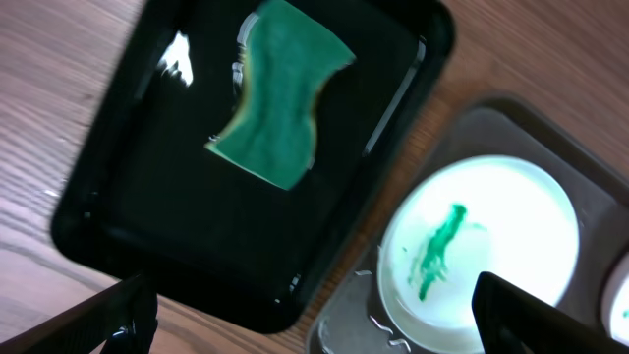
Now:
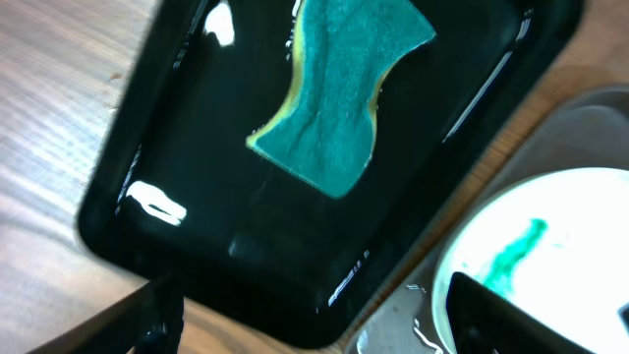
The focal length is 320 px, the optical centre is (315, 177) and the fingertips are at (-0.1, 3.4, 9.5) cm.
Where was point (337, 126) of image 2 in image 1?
[282, 129]
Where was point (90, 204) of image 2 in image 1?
[62, 214]
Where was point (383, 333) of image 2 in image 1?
[341, 320]
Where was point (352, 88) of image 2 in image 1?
[291, 98]
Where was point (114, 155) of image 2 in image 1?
[86, 165]
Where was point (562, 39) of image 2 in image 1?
[444, 56]
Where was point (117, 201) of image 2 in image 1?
[86, 207]
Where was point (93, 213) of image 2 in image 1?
[65, 220]
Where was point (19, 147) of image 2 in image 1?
out of view
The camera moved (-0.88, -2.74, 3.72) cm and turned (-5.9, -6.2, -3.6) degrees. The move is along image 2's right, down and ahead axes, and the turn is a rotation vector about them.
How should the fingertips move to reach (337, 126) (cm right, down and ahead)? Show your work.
In image 1: (282, 129)
Lens distortion: small
Without the rotation = (282, 129) rotated by (5.9, 6.2, 3.6) degrees = (321, 94)
Parallax in y = 94 - 126 = -32 px
Pixels from centre = 94 - 177 = -83 px
Depth = (focal length · move down - pixels from centre · move ahead) / parallax = (320 · (-2.74) - (-83) · 3.72) / (-32) = (-876.8 - (-308.76)) / (-32) = -568.04 / (-32) = 17.8 cm
Right of the camera = (x - centre x) · depth / focal length = (337 - 315) · 17.8 / 320 = 1.2 cm
Down from the camera = (y - centre y) · depth / focal length = (126 - 177) · 17.8 / 320 = -2.8 cm
Offset = (right, down, depth) - fingertips = (1.2, -2.8, 17.8) - (-0.1, 3.4, 9.5) = (1.3, -6.2, 8.3) cm
Between the fingers? no
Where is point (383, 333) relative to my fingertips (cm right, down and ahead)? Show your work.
In image 1: (341, 320)
Lens distortion: small
Without the rotation = (341, 320) rotated by (5.9, 6.2, 3.6) degrees = (367, 286)
Parallax in y = 286 - 333 = -47 px
Pixels from centre = 286 - 177 = 109 px
Depth = (focal length · move down - pixels from centre · move ahead) / parallax = (320 · (-2.74) - 109 · 3.72) / (-47) = (-876.8 - 405.48) / (-47) = -1282.28 / (-47) = 27.3 cm
Right of the camera = (x - centre x) · depth / focal length = (383 - 315) · 27.3 / 320 = 5.8 cm
Down from the camera = (y - centre y) · depth / focal length = (333 - 177) · 27.3 / 320 = 13.3 cm
Offset = (right, down, depth) - fingertips = (5.8, 13.3, 27.3) - (-0.1, 3.4, 9.5) = (5.9, 9.9, 17.8) cm
Between the fingers? no
